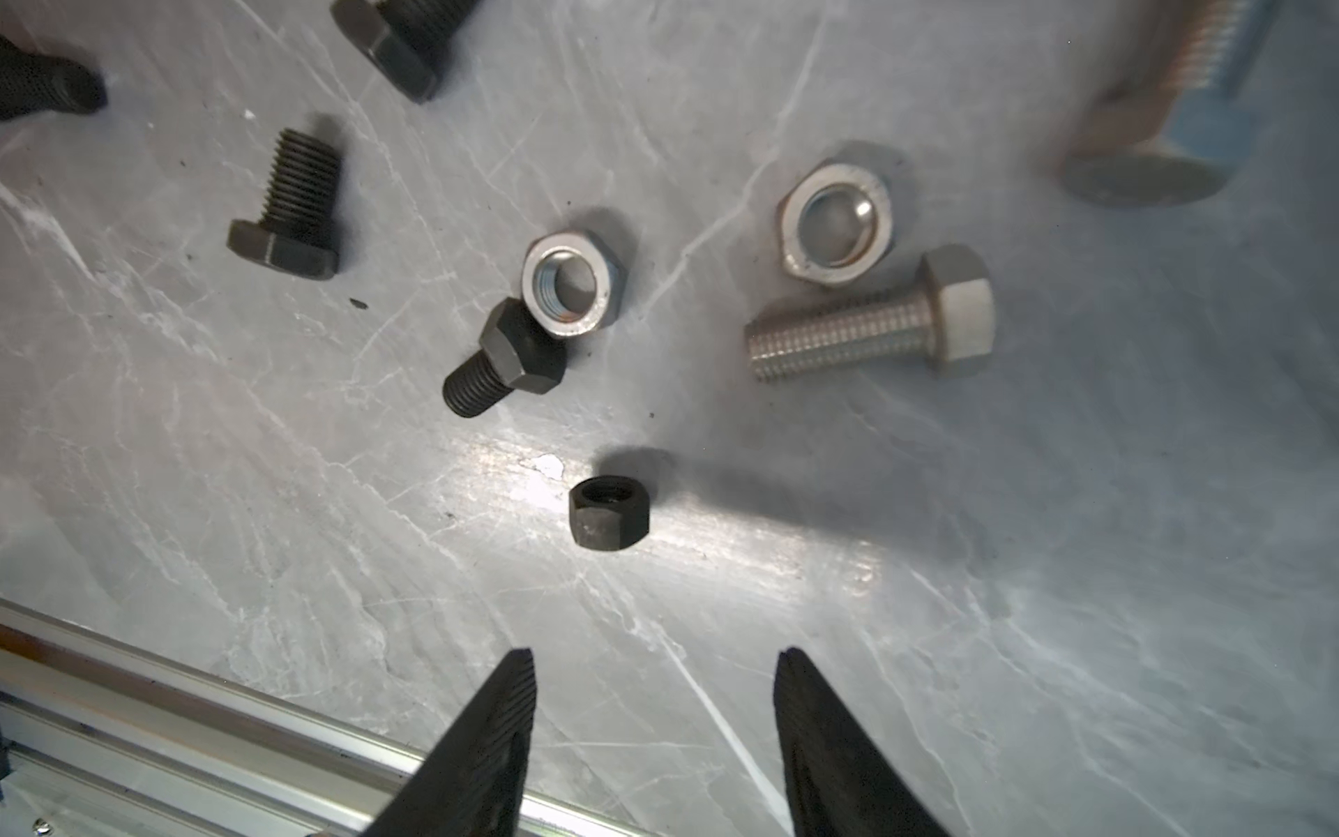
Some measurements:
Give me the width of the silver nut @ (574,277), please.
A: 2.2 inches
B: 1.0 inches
B: 1.0 inches
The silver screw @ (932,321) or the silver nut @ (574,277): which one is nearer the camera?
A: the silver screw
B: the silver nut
A: the silver screw
